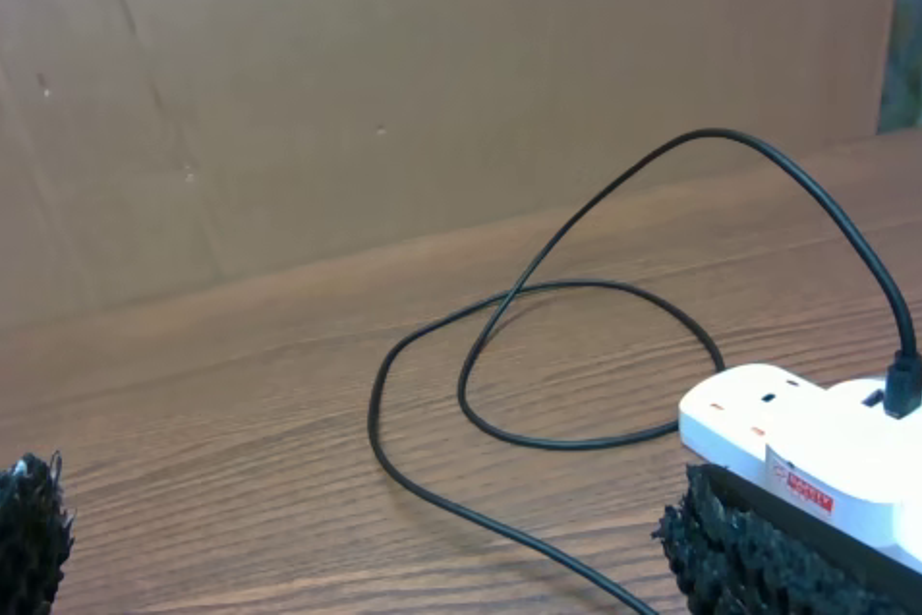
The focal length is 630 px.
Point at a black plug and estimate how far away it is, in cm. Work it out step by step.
Pixel: (909, 372)
Edge pixels: (902, 417), (908, 354)
Size in pixels = sqrt((908 - 902)**2 + (417 - 354)**2) = 63 px
Physical size ~ 2.5 cm
Depth = focal length * physical size / size in pixels = 630 * 2.5 / 63 = 25.0 cm
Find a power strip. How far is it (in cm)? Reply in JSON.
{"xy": [874, 470], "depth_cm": 22.6}
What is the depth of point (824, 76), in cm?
59.9
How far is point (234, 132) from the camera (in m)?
0.603
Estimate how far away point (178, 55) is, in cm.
57.3
